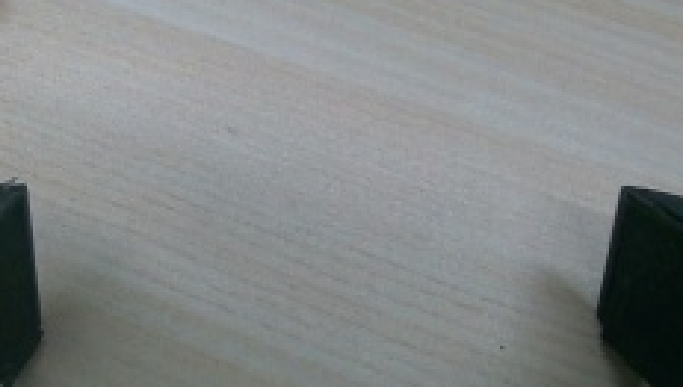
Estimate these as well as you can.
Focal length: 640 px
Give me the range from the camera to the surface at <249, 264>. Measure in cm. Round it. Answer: 11 cm.
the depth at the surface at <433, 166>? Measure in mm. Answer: 118 mm.
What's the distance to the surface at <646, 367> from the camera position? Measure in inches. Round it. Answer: 3 in.
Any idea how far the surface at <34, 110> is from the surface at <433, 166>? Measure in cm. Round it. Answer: 7 cm.
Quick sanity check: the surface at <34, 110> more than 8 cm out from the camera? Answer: Yes.
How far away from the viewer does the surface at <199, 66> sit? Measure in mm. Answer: 121 mm.
